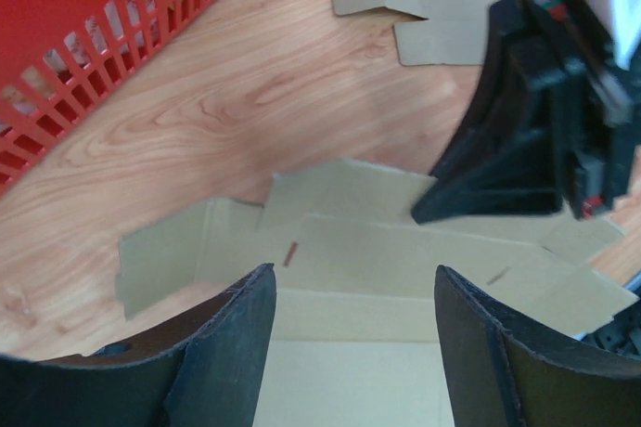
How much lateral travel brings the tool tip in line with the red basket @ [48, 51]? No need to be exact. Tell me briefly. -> Probably 0.17 m to the left.
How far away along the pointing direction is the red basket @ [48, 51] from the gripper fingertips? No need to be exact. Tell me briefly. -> Around 0.13 m forward.
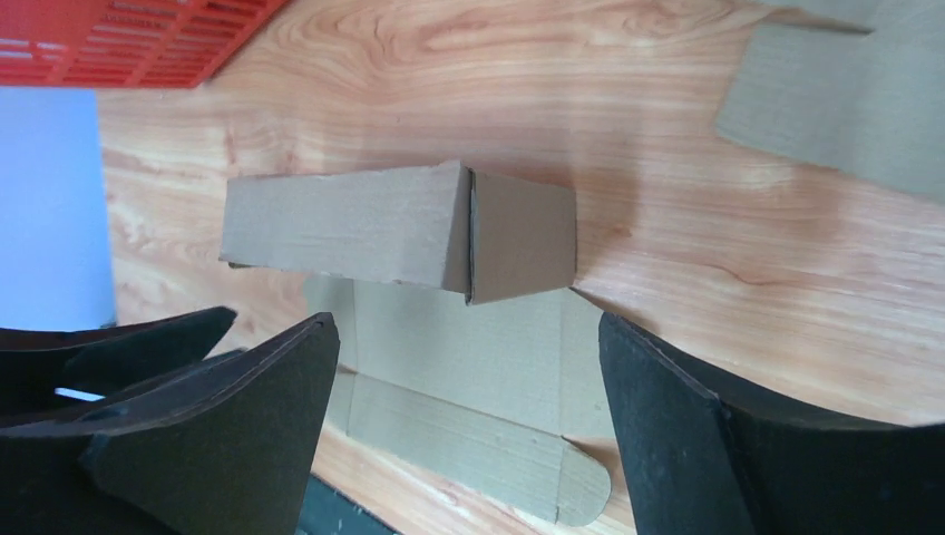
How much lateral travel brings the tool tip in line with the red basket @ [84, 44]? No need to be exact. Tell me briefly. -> Probably 0.26 m to the left.
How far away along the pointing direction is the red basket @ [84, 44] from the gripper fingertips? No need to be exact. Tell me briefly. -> Around 0.24 m forward.
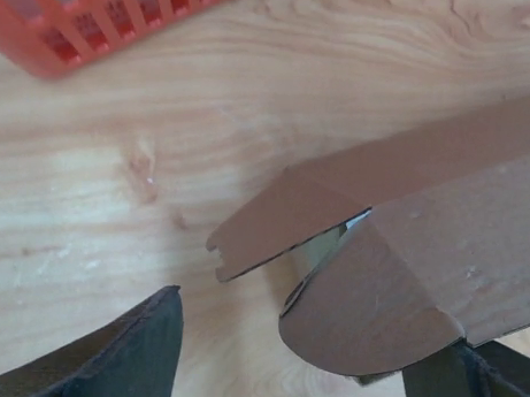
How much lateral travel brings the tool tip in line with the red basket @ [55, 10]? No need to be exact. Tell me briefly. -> Probably 0.09 m to the left.
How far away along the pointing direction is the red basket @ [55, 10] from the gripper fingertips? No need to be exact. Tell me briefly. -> Around 0.10 m forward.
